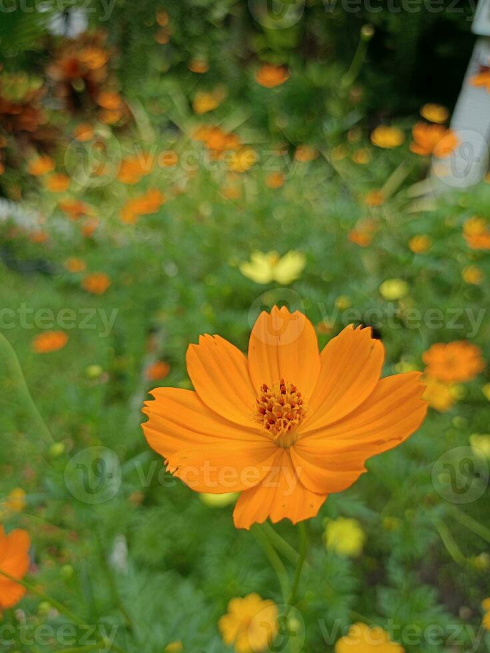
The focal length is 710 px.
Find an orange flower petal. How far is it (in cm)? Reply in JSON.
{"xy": [205, 444], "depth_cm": 14.5}
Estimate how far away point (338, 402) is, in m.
0.15
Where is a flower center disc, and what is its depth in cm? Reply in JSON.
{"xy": [280, 411], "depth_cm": 14.8}
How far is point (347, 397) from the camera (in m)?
0.14
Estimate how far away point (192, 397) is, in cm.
14.5
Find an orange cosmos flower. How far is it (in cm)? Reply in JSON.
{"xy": [283, 416], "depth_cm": 14.8}
